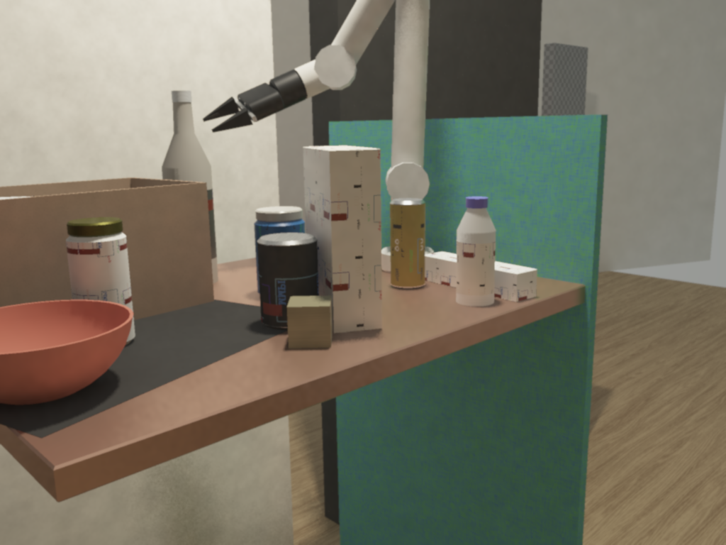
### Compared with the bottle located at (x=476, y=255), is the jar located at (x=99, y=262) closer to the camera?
yep

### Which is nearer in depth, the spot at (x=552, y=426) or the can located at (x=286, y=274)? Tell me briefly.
I'd say the can located at (x=286, y=274).

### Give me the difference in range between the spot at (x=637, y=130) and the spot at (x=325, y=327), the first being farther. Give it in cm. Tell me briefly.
Depth difference is 428.8 cm.

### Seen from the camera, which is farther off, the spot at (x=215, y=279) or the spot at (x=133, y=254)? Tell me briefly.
That's the spot at (x=215, y=279).

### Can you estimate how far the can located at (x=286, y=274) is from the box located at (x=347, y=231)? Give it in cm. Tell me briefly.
Looks like 9.1 cm.

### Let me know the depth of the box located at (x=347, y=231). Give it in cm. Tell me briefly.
Roughly 78.7 cm from the viewpoint.

